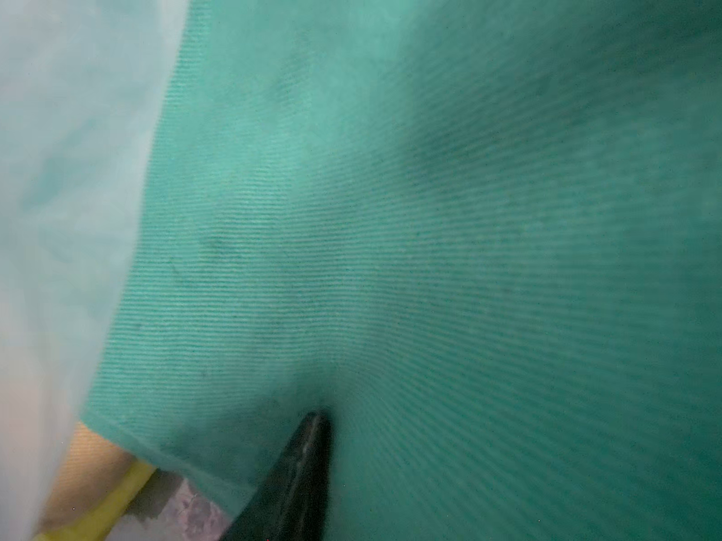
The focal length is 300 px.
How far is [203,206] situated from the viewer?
0.09 meters

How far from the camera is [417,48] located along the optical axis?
0.07m

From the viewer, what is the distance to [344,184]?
0.274 feet

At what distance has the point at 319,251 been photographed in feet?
0.29

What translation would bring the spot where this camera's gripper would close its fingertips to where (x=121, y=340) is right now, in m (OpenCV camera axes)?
(-0.081, -0.027, 0.005)

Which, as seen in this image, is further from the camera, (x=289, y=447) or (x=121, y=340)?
(x=121, y=340)

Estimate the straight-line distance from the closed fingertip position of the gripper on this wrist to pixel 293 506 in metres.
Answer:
0.04

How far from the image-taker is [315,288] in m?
0.09

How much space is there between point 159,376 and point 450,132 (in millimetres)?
109

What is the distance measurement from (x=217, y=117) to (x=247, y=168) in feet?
0.06

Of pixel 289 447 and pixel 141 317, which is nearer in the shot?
pixel 289 447

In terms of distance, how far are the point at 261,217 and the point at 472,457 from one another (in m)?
0.08

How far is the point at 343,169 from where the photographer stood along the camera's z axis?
0.08 m

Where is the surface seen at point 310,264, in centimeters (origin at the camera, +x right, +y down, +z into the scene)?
(-1.5, -0.2, 9.1)

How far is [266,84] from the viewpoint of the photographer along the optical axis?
0.09m

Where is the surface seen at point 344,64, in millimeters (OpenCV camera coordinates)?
(-4, -51, 79)

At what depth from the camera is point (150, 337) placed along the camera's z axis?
100mm

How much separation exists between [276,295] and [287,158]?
3.8 cm

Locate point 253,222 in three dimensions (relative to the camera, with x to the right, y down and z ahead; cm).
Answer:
(-3.1, -1.4, 9.0)

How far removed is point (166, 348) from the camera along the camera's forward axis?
0.323ft

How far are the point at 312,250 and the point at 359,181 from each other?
23 mm

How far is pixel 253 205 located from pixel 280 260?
0.67 inches
